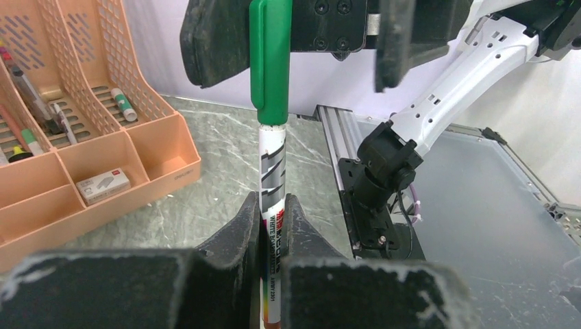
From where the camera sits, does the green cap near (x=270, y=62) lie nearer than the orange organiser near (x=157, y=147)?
Yes
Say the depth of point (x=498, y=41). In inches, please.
14.5in
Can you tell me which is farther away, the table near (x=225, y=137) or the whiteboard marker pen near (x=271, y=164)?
The table
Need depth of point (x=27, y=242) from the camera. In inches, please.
12.6in
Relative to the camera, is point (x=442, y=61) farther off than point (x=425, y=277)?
Yes
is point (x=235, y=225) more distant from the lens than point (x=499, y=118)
No
